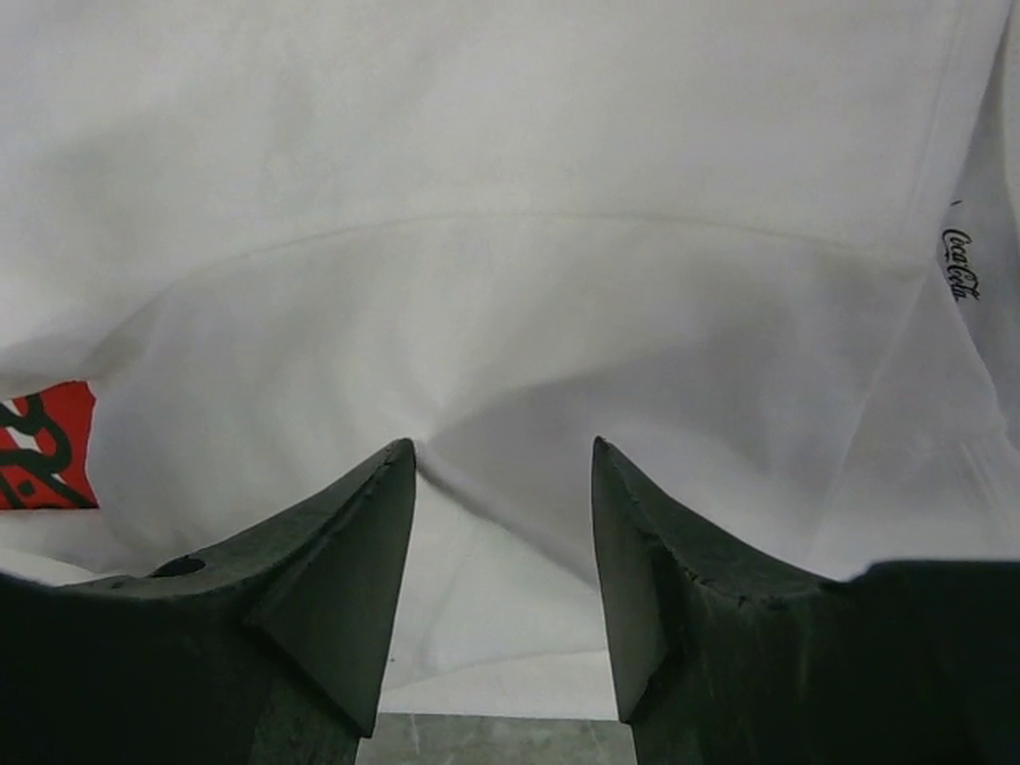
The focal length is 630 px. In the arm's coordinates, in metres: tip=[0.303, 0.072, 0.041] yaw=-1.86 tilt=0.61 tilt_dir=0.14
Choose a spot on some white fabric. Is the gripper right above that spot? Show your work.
White fabric: pixel (313, 231)
Where the gripper would land: (536, 410)
Error right in the image ≈ -0.065 m
Error up in the image ≈ 0.049 m
Image right, in the arm's axes = (cos(yaw), sin(yaw)) = (cos(-1.86), sin(-1.86)) = (-0.285, -0.958)
Image up, in the arm's axes = (-sin(yaw), cos(yaw)) = (0.958, -0.285)
Move = error right × image right + error up × image up = -0.065 × (-0.285, -0.958) + 0.049 × (0.958, -0.285) = (0.065, 0.048) m
Target = tip + move = (0.303, 0.072) + (0.065, 0.048) = (0.368, 0.120) m
Length of the move = √(0.065² + 0.048²) = 0.081 m
Lined up (within 0.02 m)? 0.081 ≥ 0.02, so no
